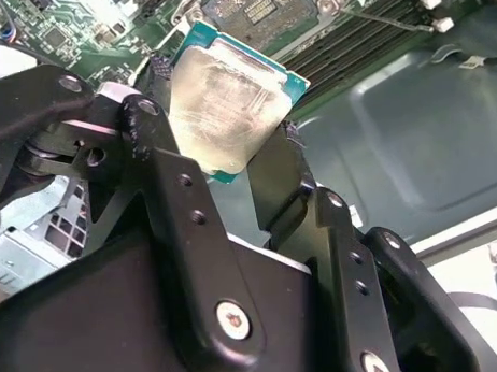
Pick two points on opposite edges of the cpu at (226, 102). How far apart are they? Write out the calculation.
Actual size: about 4.5 cm
Edge pixels: (172, 59), (269, 137)
Size in the image = sqrt((269 - 172)^2 + (137 - 59)^2) = 124 px
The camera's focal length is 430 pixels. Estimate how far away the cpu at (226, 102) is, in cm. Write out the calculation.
Depth = focal length * actual size / size in the image = 430 * 4.5 / 124 = 15.6 cm
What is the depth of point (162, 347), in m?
0.061
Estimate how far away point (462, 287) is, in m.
0.348
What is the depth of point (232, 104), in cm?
14.5
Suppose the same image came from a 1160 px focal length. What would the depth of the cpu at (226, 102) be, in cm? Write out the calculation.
Depth = focal length * actual size / size in the image = 1160 * 4.5 / 124 = 42.1 cm
